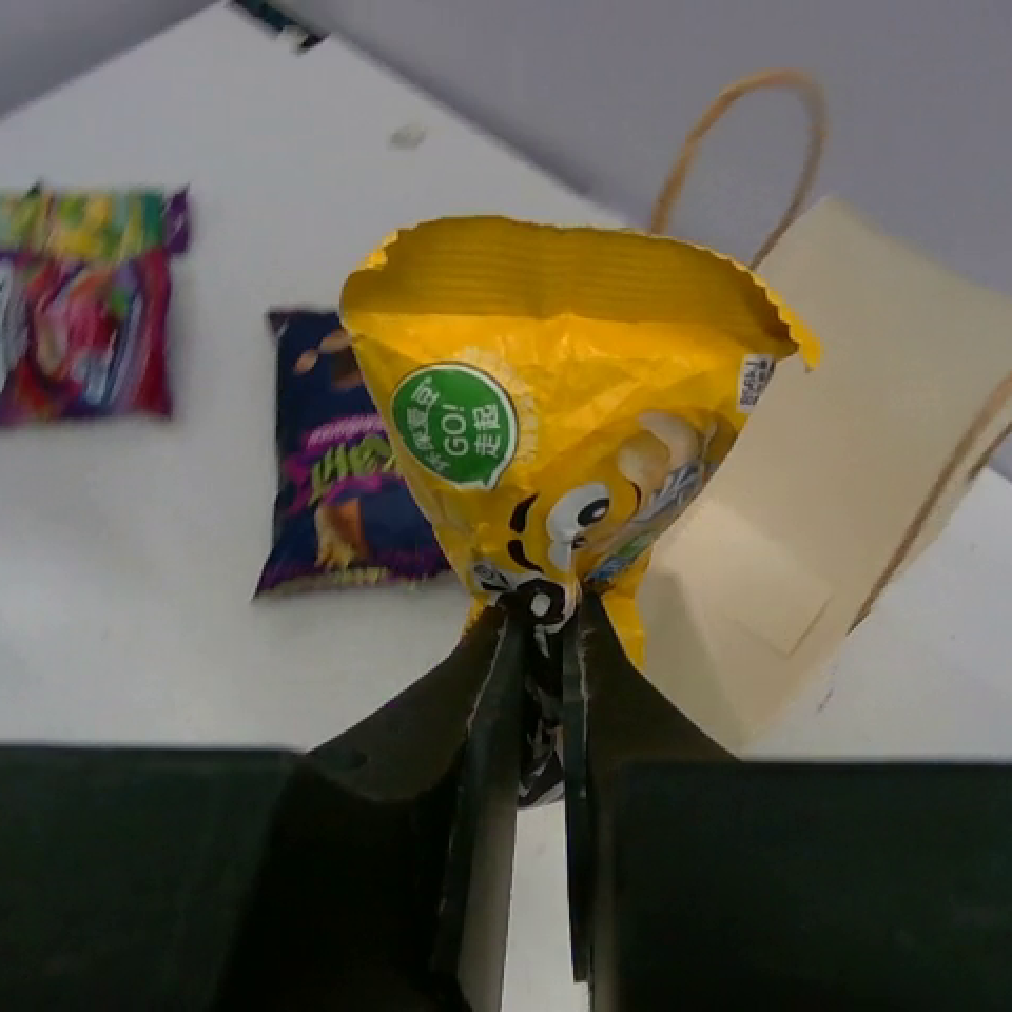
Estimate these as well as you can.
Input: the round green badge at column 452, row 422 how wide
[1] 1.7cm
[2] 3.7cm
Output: [1] 1.7cm
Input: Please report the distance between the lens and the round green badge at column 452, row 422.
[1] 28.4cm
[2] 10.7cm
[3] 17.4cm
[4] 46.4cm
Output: [2] 10.7cm
